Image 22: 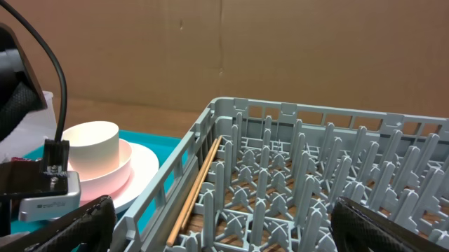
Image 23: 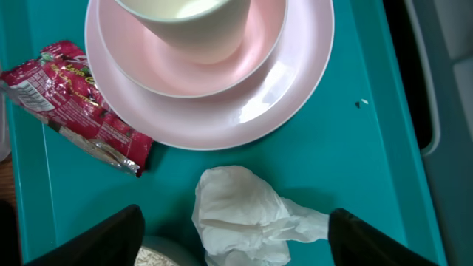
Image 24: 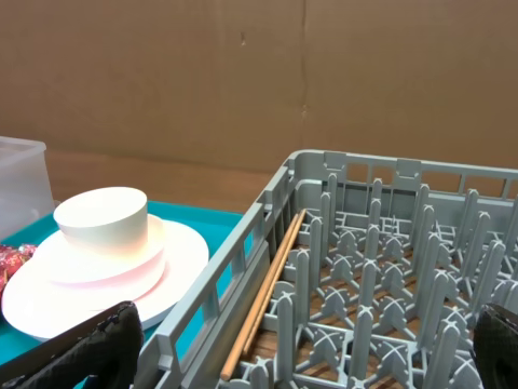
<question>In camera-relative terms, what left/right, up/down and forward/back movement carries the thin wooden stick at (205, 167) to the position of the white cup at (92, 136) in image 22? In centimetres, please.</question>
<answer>left: 15.7 cm, up: 5.0 cm and back: 3.5 cm</answer>
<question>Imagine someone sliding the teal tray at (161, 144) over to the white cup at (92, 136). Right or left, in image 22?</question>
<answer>left</answer>
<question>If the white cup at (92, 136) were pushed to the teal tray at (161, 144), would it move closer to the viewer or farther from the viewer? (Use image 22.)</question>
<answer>farther</answer>
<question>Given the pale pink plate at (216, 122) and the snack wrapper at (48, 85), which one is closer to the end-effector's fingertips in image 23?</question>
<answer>the pale pink plate</answer>
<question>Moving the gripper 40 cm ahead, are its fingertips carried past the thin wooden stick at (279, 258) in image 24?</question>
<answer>yep</answer>
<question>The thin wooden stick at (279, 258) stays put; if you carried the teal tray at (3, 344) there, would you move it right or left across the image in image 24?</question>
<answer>right</answer>
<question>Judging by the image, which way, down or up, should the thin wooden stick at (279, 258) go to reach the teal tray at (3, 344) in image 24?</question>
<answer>down</answer>
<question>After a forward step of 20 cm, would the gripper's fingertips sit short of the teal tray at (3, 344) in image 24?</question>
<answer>nope</answer>
